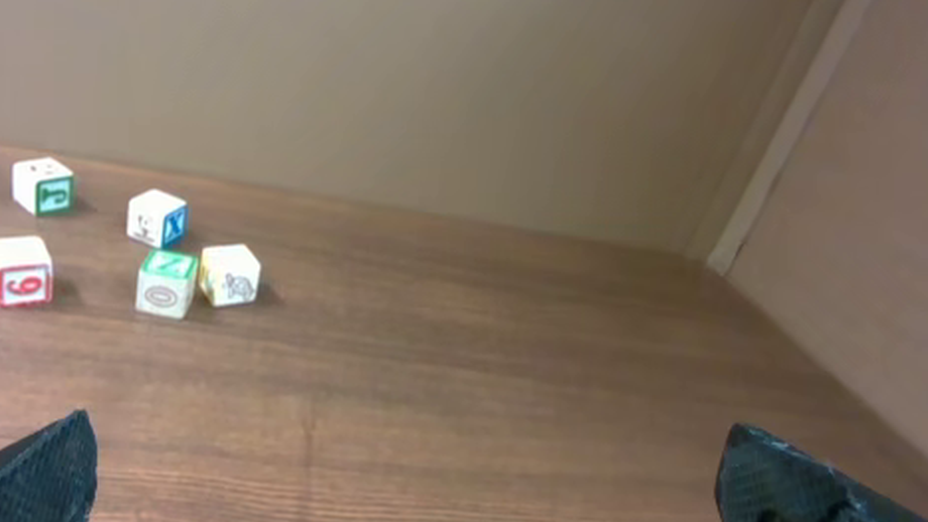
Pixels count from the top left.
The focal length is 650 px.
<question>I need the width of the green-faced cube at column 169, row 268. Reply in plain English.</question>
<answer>Just about 33 millimetres.</answer>
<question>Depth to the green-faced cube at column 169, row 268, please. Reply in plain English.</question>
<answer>Maybe 404 millimetres.</answer>
